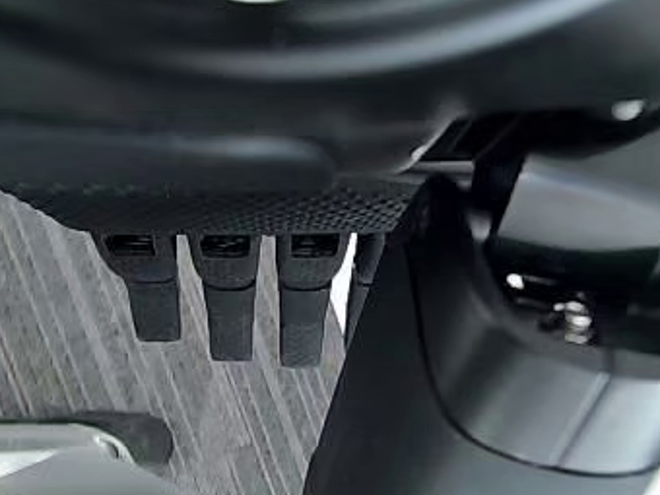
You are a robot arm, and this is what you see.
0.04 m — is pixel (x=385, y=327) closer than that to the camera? No
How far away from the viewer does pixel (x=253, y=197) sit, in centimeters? Pixel (x=253, y=197) sits about 9.6 cm away.
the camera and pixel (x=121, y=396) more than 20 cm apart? Yes
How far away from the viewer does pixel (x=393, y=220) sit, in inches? I'd estimate 4.1 in.
